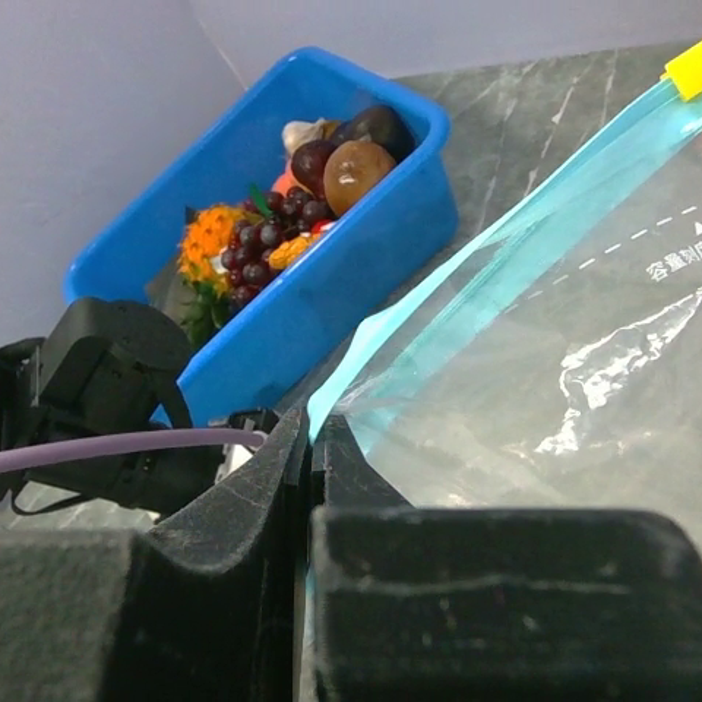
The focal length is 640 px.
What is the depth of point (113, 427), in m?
0.357
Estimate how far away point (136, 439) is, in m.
0.351
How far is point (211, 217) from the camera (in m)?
0.663
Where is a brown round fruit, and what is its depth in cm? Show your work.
Location: (361, 164)
Opposite edges: (324, 197), (380, 145)
Size in pixels = √((380 − 324)² + (197 − 145)²) = 76 px
True size ≈ 6.7 cm
Depth = focal length × true size ÷ size in pixels = 640 × 6.7 ÷ 76 = 56.4 cm
